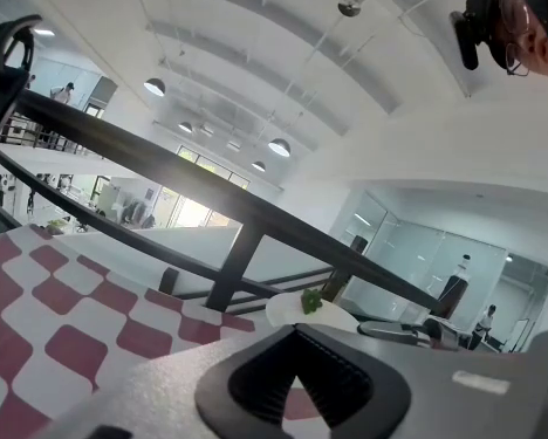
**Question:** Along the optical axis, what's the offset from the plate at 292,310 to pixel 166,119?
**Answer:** Pixel 166,119 is 19.0 ft farther back.

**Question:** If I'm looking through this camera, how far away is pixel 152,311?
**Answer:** Around 1.0 ft.

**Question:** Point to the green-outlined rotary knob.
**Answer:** I can't see the green-outlined rotary knob here.

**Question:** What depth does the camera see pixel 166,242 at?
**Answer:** It's 6.0 ft away.

